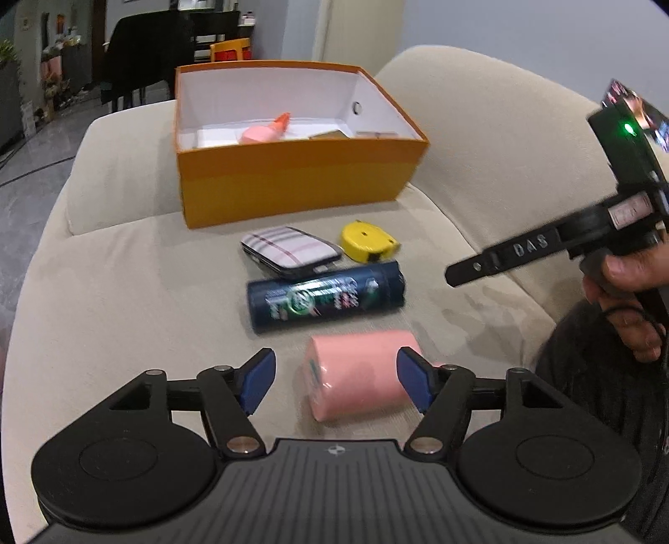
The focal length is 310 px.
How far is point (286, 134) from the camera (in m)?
0.44
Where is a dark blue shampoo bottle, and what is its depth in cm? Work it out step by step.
Location: (325, 295)
Edges: (323, 274), (330, 319)
Span in pixels = √((330 - 323)² + (319 - 274)²) = 46 px
Actual span ≈ 3.4 cm
Distance from the camera = focal length × actual span / span in pixels = 310 × 3.4 / 46 = 22.9 cm
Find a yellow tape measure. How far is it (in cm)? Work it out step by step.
Location: (366, 241)
Edges: (340, 233), (393, 255)
Span in pixels = √((393 - 340)² + (255 - 233)²) = 57 px
Actual span ≈ 5.8 cm
Distance from the camera = focal length × actual span / span in pixels = 310 × 5.8 / 57 = 31.5 cm
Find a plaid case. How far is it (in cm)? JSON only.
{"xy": [288, 255], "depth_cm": 23.8}
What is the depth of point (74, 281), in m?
0.24
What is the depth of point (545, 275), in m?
0.34
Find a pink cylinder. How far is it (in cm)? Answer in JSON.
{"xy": [360, 379], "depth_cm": 18.0}
